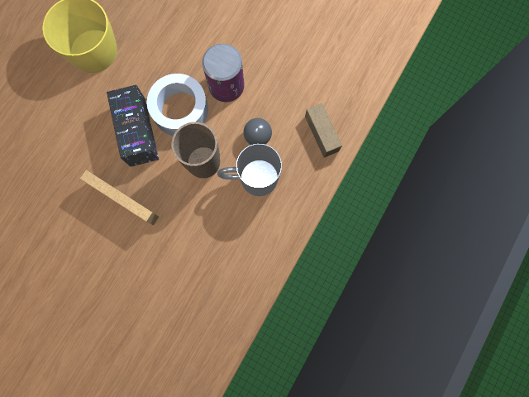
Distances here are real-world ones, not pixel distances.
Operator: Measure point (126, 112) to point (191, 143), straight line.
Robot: 13.4 centimetres.
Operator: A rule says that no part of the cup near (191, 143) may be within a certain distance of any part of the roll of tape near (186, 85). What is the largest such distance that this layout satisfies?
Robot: 2.7 centimetres.
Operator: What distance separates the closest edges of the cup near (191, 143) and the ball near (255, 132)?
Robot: 5.7 centimetres.
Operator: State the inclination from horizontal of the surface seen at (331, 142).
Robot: 0 degrees.
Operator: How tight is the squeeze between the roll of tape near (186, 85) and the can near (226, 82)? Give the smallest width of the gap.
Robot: 1.3 centimetres.
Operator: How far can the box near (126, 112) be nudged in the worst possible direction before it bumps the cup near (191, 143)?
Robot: 5.2 centimetres.
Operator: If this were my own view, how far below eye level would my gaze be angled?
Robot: 80 degrees.
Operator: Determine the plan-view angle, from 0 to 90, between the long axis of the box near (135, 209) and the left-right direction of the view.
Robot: 32 degrees.
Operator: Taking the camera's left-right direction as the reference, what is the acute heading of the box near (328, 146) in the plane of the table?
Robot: 67 degrees.
